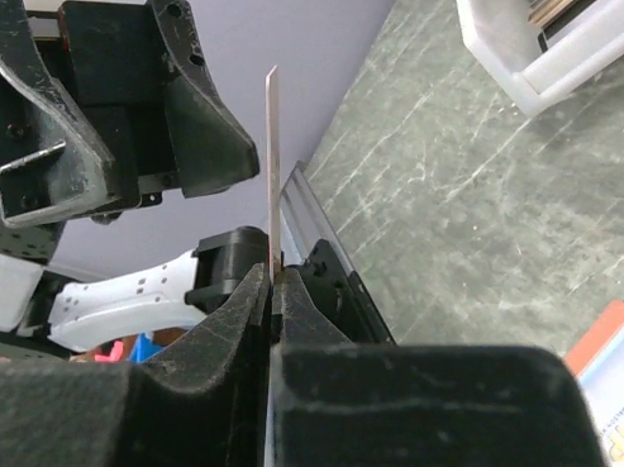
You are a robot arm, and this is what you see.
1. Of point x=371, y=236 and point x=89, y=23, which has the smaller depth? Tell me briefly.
It's point x=89, y=23.
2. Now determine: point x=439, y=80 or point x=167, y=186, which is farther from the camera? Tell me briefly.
Point x=439, y=80 is more distant.
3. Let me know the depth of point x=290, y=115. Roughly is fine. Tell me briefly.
It's 70 cm away.
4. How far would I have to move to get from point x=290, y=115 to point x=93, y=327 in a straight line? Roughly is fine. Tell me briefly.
I'd say 38 cm.
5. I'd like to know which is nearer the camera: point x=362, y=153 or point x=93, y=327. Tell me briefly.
Point x=93, y=327 is closer to the camera.
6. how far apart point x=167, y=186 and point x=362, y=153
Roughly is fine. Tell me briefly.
The distance is about 36 cm.
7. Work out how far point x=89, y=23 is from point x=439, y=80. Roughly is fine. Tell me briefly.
~35 cm
